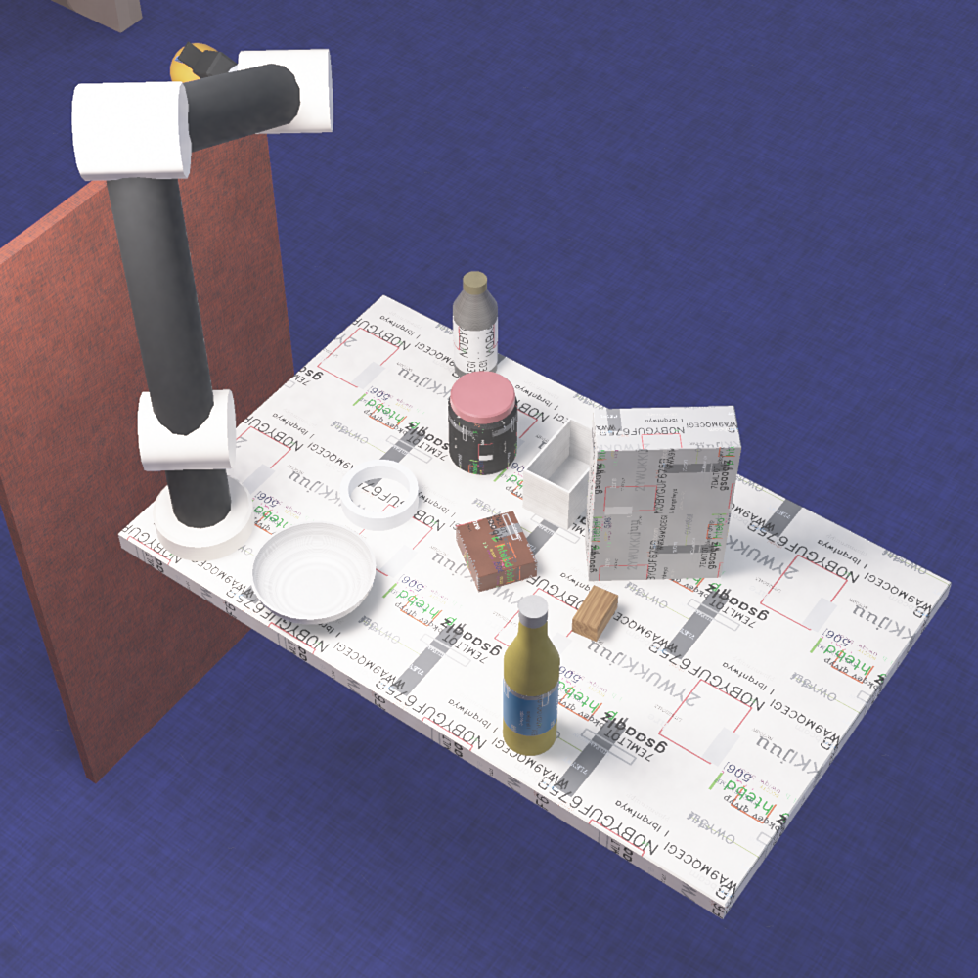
**Need depth of the bowl at column 313, row 572 from the camera.**
That's 2.13 m.

**What's the depth of the box at column 660, row 492 in this frame?**
Maybe 2.00 m.

**Which is further into the scene, the spot at column 583, row 387 or the spot at column 475, row 293?**
The spot at column 583, row 387 is the more distant one.

**Q: distance between the block at column 595, row 613 and the spot at column 583, row 387?**
Approximately 1.35 m.

**Compute the depth of the block at column 595, row 613 in camera coordinates.**
2.06 m.

